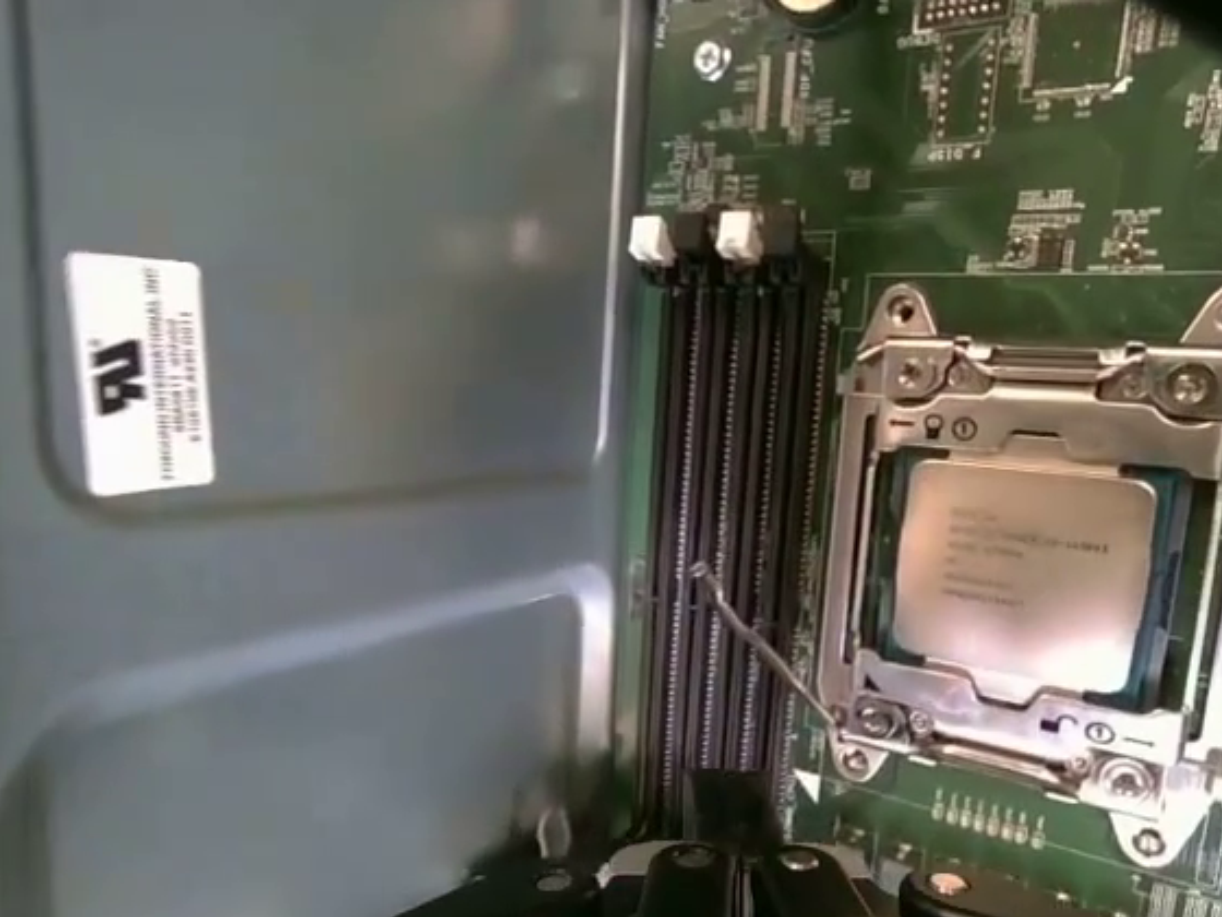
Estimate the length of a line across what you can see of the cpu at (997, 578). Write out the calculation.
Physical size ~ 4.4 cm
Edges: (895, 570), (1149, 591)
Apparent size = sqrt((1149 - 895)**2 + (591 - 570)**2) = 255 px
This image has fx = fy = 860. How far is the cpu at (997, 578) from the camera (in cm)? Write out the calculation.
Depth = focal length * physical size / apparent size = 860 * 4.4 / 255 = 14.8 cm
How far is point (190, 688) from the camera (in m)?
0.12
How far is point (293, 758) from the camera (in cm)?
14.4
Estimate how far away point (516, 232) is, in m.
0.17
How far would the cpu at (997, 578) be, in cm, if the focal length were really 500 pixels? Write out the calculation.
Depth = focal length * physical size / apparent size = 500 * 4.4 / 255 = 8.6 cm
